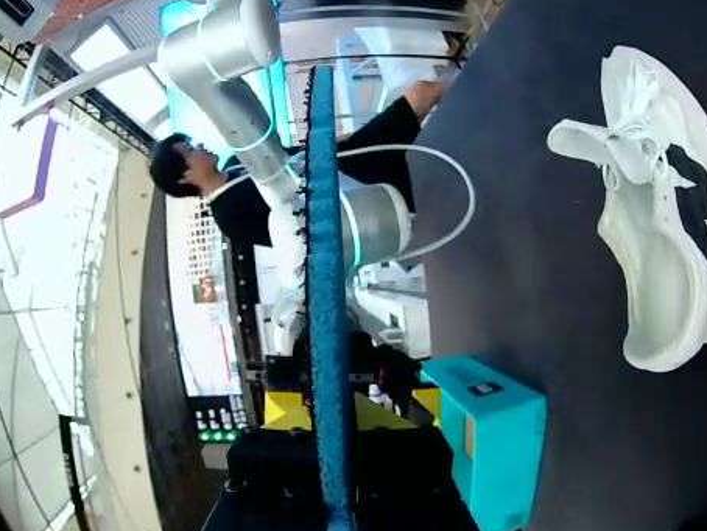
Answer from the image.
The picture puts the point at 193,312 at a depth of 612.7 cm.
The point at 193,312 and the point at 228,66 are 662.3 cm apart.
The estimated depth of the point at 69,363 from the camera is 355.6 cm.
Of the pair the point at 102,438 and the point at 527,443, the one farther out is the point at 102,438.
